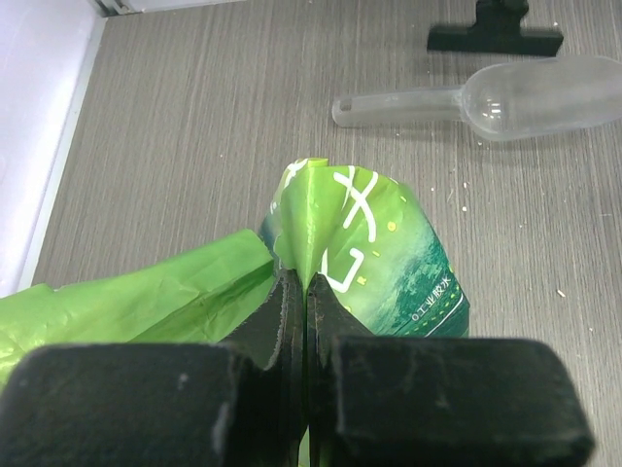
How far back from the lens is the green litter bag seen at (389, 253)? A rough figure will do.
Approximately 6 in.
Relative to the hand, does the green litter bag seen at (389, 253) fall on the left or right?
Right.
